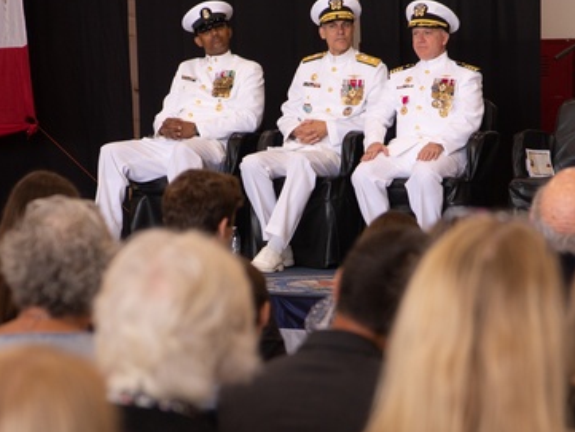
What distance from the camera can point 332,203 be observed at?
7.67 meters

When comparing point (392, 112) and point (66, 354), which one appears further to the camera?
point (392, 112)

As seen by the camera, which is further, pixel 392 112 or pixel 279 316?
pixel 392 112

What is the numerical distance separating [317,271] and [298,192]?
15.6 inches

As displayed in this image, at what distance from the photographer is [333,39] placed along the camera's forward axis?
814 centimetres

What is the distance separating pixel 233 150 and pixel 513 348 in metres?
6.16

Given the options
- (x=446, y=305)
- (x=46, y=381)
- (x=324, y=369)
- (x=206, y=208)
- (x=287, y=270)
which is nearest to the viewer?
(x=46, y=381)

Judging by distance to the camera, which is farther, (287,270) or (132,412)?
(287,270)

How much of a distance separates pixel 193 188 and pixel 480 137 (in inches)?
128

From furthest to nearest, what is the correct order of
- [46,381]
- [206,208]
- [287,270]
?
[287,270] > [206,208] > [46,381]

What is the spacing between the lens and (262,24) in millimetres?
8979

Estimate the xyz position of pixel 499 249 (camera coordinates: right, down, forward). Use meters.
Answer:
(0.27, 0.04, 1.93)

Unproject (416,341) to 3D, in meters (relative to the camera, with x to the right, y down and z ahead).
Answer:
(0.16, 0.15, 1.88)

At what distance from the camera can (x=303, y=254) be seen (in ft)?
25.6

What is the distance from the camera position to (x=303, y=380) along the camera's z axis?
2.37 meters

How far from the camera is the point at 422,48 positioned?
25.9 ft

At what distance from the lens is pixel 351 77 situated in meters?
8.17

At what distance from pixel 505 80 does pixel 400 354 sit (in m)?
6.61

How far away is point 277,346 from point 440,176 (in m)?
3.60

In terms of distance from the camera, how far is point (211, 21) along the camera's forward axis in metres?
8.45

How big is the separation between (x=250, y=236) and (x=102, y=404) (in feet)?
21.0

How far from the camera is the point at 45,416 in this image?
137 cm

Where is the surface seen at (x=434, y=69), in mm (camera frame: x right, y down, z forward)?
(743, -740, 7858)
